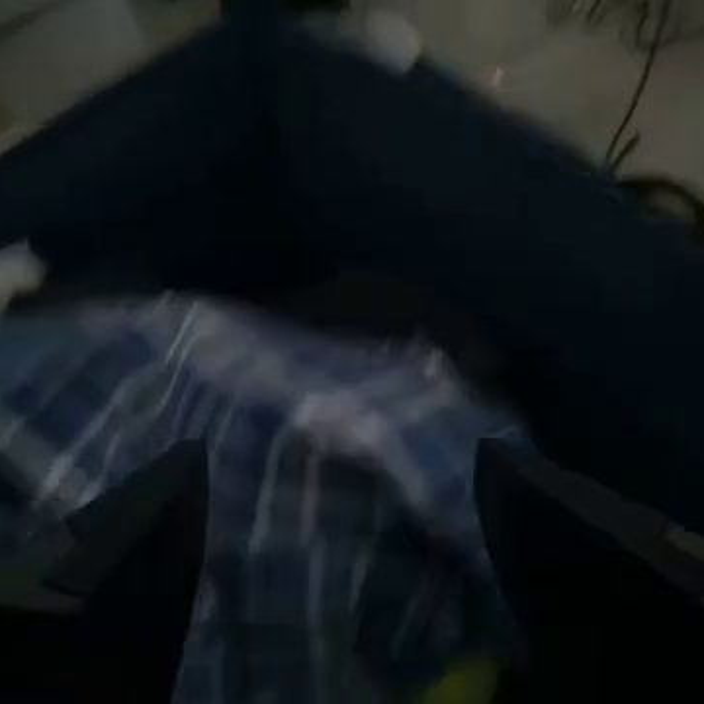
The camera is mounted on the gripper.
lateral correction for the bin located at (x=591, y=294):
0.128 metres right
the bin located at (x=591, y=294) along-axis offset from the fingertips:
0.179 metres
